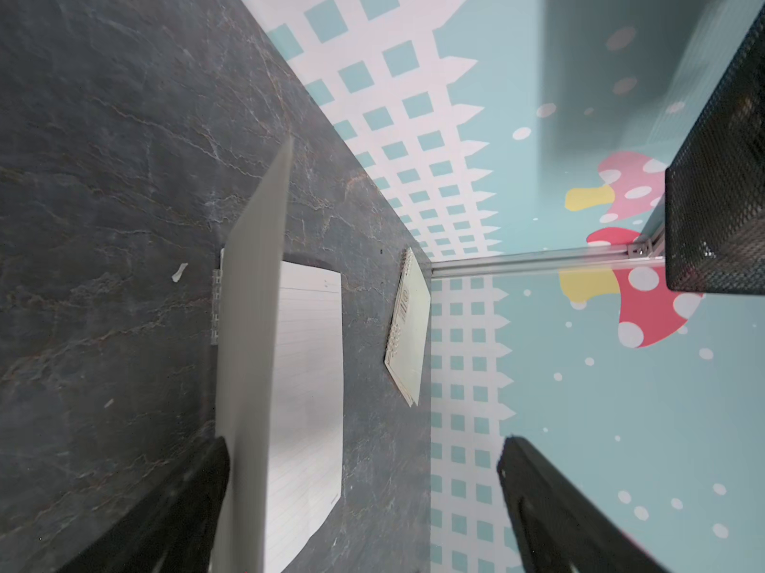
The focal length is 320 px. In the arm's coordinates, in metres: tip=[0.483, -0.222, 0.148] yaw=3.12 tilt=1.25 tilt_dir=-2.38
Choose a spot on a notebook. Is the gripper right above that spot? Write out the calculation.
Notebook: pixel (403, 361)
Where the gripper would land: (107, 428)
Gap right in the picture ≈ 0.399 m
Gap up in the picture ≈ 0.037 m
Picture right, in the arm's axes = (cos(yaw), sin(yaw)) = (cos(3.12), sin(3.12)) = (-1.000, 0.022)
Picture up, in the arm's axes = (-sin(yaw), cos(yaw)) = (-0.022, -1.000)
Move = gap right × picture right + gap up × picture up = 0.399 × (-1.000, 0.022) + 0.037 × (-0.022, -1.000) = (-0.400, -0.028) m
Goal = tip + move = (0.483, -0.222) + (-0.400, -0.028) = (0.083, -0.250) m
Distance to move = √((-0.400)² + (-0.028)²) = 0.401 m
Lined up (within 0.02 m)? 0.401 ≥ 0.02, so no
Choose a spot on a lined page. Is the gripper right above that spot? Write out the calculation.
Lined page: pixel (308, 380)
Where the gripper would land: (107, 428)
Gap right in the picture ≈ 0.161 m
Gap up in the picture ≈ 0.015 m
Picture right, in the arm's axes = (cos(yaw), sin(yaw)) = (cos(3.12), sin(3.12)) = (-1.000, 0.022)
Picture up, in the arm's axes = (-sin(yaw), cos(yaw)) = (-0.022, -1.000)
Move = gap right × picture right + gap up × picture up = 0.161 × (-1.000, 0.022) + 0.015 × (-0.022, -1.000) = (-0.161, -0.011) m
Goal = tip + move = (0.483, -0.222) + (-0.161, -0.011) = (0.322, -0.233) m
Distance to move = √((-0.161)² + (-0.011)²) = 0.161 m
Lined up (within 0.02 m)? 0.161 ≥ 0.02, so no
